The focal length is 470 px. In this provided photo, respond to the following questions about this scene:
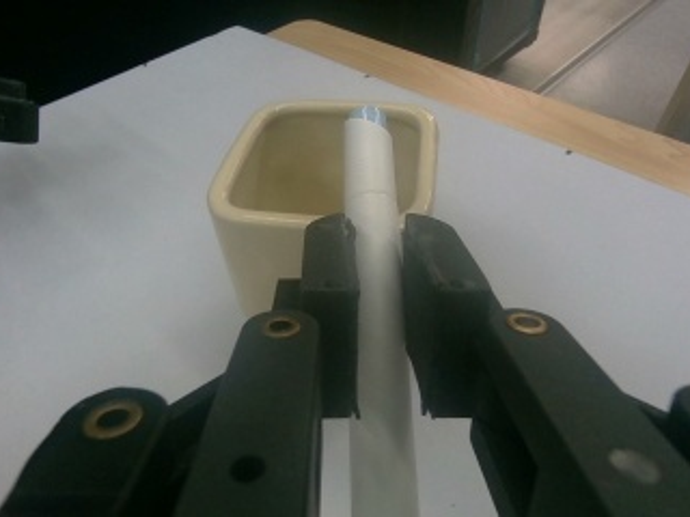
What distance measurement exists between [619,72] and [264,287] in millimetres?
2127

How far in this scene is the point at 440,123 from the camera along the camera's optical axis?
1.250 feet

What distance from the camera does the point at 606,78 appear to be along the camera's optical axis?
5.919 feet

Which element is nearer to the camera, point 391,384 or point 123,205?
point 391,384

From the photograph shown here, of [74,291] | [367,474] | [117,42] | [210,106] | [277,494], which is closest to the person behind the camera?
[277,494]

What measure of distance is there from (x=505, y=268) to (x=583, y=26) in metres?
2.367

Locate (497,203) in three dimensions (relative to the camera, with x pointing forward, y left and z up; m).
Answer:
(0.318, -0.103, 0.037)

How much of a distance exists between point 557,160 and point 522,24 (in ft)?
5.928

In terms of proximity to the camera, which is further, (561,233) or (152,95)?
(152,95)

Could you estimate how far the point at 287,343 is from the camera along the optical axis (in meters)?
0.069

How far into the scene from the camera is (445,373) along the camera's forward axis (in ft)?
0.265

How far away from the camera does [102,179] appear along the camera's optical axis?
354mm

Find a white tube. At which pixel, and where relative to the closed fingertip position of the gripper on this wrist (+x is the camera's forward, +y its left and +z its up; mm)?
(376, 313), offset (-20, 2, -4)

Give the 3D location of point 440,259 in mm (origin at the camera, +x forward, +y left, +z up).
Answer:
(86, -18, 0)

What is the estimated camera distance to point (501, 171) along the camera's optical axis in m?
0.340

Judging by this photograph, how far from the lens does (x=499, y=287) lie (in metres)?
0.270

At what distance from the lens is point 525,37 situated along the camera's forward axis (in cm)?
191.0

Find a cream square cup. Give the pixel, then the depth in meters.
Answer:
(257, 212), 0.161 meters

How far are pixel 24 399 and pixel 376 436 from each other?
227 millimetres
